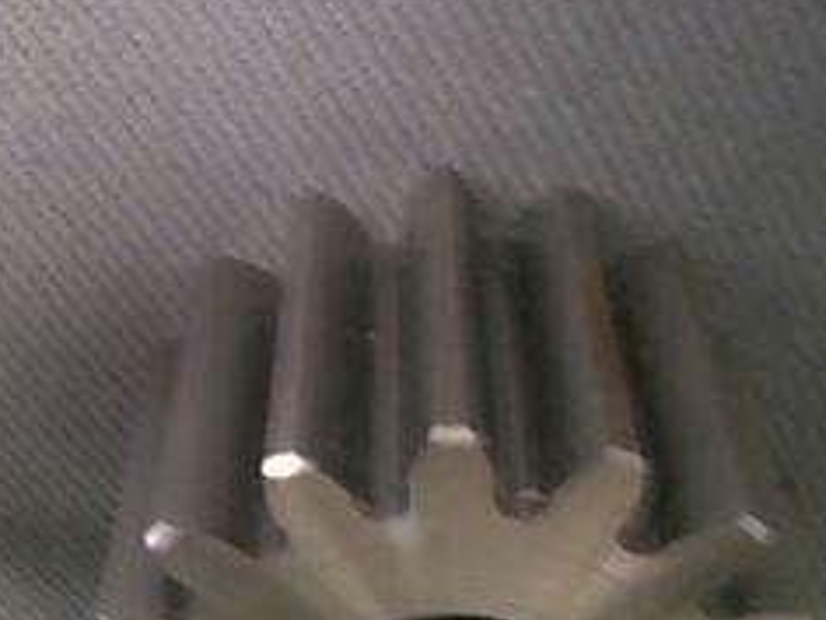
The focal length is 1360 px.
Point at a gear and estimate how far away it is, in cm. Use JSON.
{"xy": [449, 513], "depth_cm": 7.2}
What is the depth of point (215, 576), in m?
0.077
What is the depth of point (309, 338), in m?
0.081
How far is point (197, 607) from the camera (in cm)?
7.9
